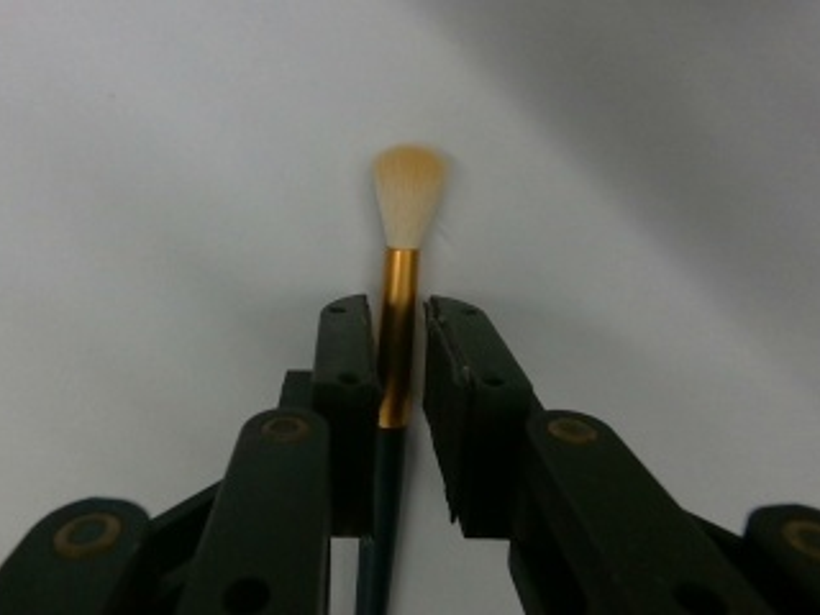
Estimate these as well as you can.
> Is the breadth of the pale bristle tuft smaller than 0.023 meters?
Yes.
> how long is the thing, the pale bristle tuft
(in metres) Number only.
0.018
